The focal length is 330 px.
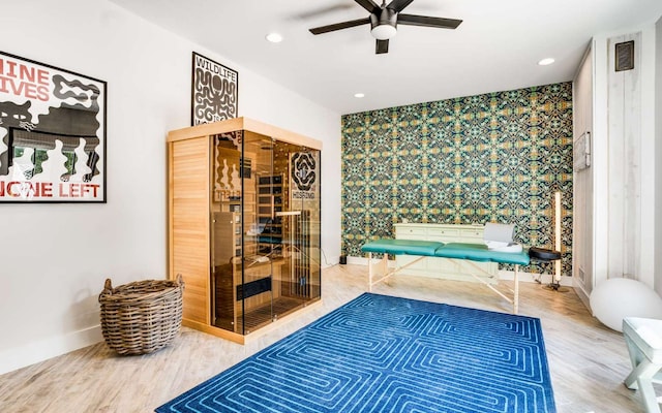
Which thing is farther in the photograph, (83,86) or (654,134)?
(654,134)

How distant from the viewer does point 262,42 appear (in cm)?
327

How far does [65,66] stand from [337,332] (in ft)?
9.56

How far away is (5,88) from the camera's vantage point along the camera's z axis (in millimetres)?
2090

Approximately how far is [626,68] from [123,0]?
174 inches

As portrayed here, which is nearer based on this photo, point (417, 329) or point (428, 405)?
point (428, 405)

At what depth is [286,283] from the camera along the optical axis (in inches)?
126

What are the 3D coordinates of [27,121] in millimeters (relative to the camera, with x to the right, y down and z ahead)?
(-2033, -571, 2184)

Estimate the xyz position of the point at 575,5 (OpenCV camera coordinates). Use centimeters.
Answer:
(199, -163, 265)

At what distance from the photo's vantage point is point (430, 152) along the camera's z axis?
5.17 meters

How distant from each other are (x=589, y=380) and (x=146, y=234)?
11.3 ft

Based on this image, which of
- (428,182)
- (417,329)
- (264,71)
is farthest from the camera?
(428,182)

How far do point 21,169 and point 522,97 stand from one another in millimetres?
5496

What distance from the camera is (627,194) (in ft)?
9.89

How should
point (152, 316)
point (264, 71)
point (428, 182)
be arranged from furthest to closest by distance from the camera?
point (428, 182) > point (264, 71) > point (152, 316)

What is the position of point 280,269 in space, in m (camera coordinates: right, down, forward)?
(-0.49, 0.62, 3.16)

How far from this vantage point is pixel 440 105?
5.11m

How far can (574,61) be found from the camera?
371cm

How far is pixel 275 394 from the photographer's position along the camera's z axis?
184 centimetres

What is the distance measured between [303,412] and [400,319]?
1.60 meters

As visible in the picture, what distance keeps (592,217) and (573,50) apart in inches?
69.8

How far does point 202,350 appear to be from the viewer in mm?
2441

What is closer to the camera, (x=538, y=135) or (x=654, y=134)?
(x=654, y=134)
